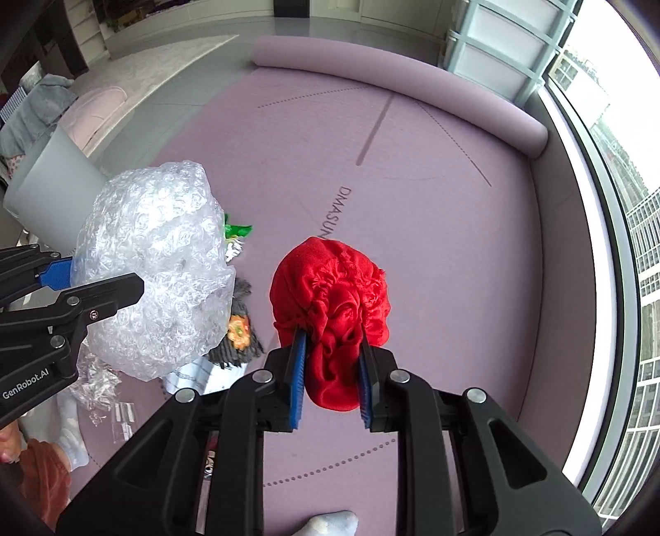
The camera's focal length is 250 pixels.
Pixel column 327, row 261 or pixel column 222, row 328, which one's closer?
[a] pixel column 327, row 261
[b] pixel column 222, row 328

a

Please report the distance between the lens and pixel column 189, row 337.
[a] 16 centimetres
[b] 29 centimetres

a

I'd like the distance from the camera to pixel column 429, row 410.
[a] 6 centimetres
[b] 3 centimetres

a

Is the gap between the camera and pixel column 210, row 332 smaller than 8 centimetres?
[a] No
[b] Yes

a

Give the depth of pixel column 465, row 185 relative to the camera.
[a] 53 centimetres
[b] 34 centimetres
[c] 14 centimetres
[d] 21 centimetres

a

Under 120 centimetres from the camera, pixel column 239, row 199?
[a] Yes
[b] No

a

How much is the distance from pixel column 239, row 199 to pixel column 429, row 410?
[a] 158 centimetres
[b] 50 centimetres
[c] 89 centimetres
[d] 28 centimetres

b

